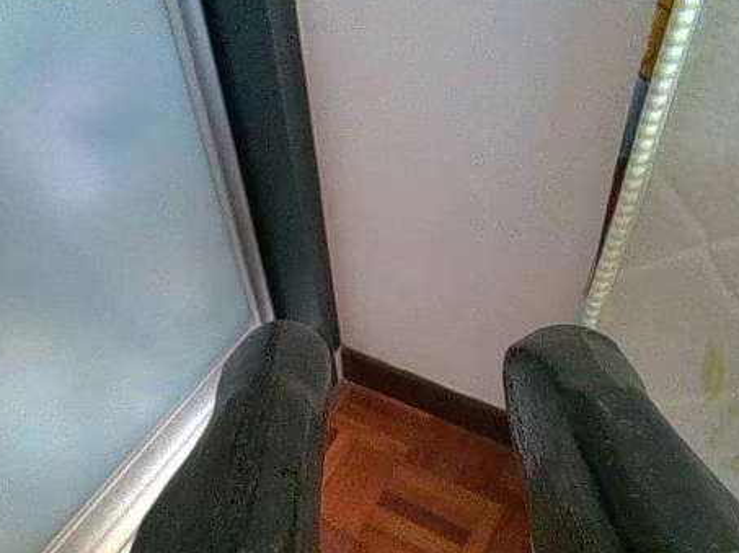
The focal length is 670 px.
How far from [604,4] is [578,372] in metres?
0.43

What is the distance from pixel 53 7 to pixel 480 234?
0.41 meters

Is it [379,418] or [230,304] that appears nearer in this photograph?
[230,304]

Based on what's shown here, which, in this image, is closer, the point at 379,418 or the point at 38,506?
the point at 38,506

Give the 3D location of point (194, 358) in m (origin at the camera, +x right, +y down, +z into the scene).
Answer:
(-0.214, 0.101, 0.810)

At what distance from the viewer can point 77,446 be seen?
690mm

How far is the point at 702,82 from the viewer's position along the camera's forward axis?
1.048 feet

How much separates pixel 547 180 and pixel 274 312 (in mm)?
457

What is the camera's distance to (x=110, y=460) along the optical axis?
741 millimetres

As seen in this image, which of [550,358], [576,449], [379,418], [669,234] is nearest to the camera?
[576,449]

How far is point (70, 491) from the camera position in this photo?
70.0 centimetres

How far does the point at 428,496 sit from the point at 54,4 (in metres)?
0.69

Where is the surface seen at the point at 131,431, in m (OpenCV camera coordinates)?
(-0.276, 0.180, 0.759)

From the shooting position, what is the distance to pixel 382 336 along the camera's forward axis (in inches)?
35.23

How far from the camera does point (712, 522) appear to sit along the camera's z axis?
0.06 metres

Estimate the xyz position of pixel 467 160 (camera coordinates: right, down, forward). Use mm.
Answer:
(90, -105, 616)

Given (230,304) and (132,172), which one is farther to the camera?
(230,304)

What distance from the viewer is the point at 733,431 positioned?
453 millimetres

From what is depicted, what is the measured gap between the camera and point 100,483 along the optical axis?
736 mm

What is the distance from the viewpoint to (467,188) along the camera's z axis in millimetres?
640

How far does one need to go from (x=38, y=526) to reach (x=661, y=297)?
25.18 inches

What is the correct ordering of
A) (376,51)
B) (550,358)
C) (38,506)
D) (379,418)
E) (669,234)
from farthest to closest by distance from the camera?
(379,418) > (38,506) > (376,51) > (669,234) > (550,358)

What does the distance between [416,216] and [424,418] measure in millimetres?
363
